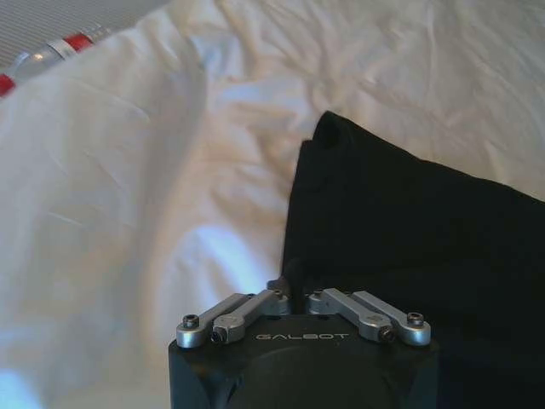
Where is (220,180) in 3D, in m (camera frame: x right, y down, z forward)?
(-0.048, -0.026, 0.298)

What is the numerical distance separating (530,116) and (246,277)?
586 mm

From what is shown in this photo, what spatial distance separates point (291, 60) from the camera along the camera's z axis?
448 millimetres

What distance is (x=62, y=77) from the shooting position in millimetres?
290

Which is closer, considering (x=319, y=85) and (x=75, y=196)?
(x=75, y=196)

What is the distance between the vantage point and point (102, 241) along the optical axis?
0.231m

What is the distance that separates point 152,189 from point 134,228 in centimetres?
4.0

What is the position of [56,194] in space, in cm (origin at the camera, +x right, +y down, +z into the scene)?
(-15.0, -1.0, 23.0)

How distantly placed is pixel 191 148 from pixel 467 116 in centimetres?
41.6

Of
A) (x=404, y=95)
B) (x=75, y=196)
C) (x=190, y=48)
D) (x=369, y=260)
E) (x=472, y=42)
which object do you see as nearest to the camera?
(x=75, y=196)

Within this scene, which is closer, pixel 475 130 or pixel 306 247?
pixel 306 247

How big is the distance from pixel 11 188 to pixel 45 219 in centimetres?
3.2

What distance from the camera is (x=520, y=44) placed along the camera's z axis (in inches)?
29.54

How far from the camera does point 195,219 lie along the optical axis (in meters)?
0.267

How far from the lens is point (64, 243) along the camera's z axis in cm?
21.9

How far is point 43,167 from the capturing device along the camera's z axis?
0.235 meters

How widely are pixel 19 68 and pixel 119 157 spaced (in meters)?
0.349

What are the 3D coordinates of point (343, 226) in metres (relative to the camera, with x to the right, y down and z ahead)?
(0.057, 0.014, 0.280)

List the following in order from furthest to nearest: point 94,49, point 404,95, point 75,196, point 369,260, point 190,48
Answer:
point 404,95, point 190,48, point 94,49, point 369,260, point 75,196

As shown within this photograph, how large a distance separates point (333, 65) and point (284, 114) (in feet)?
0.530

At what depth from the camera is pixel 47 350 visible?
19.1 cm

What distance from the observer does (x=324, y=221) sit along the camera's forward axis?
278mm
